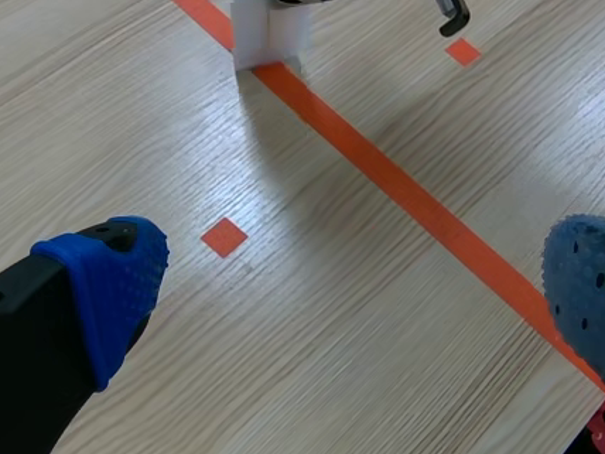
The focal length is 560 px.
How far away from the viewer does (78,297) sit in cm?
9.1

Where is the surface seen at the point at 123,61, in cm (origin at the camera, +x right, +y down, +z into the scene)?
(-12.3, -11.4, 38.3)

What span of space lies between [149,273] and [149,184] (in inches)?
9.71

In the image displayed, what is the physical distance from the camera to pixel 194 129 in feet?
1.183

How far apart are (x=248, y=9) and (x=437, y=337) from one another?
218 mm

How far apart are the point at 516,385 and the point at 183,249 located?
0.659 feet

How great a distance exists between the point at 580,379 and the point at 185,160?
262 mm

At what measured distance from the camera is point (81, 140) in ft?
1.169

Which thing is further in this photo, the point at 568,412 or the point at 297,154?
the point at 297,154

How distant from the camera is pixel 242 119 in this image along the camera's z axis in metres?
0.364

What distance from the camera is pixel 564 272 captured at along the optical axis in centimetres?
10.8

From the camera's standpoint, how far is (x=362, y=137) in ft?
1.182

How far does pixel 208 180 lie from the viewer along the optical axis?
0.346 metres

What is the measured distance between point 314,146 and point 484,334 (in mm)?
154

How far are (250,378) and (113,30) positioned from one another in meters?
0.263

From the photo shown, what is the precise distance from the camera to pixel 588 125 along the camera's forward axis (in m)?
0.367

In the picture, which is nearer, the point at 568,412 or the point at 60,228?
the point at 568,412

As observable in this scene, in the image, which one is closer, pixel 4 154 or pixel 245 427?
pixel 245 427

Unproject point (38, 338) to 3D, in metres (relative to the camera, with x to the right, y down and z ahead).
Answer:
(-0.039, 0.017, 0.083)

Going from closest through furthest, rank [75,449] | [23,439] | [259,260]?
[23,439], [75,449], [259,260]

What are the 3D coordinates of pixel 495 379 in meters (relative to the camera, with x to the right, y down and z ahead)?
(0.104, 0.083, 0.299)

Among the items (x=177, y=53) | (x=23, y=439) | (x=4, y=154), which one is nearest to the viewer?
(x=23, y=439)

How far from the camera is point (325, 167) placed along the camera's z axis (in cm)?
35.1
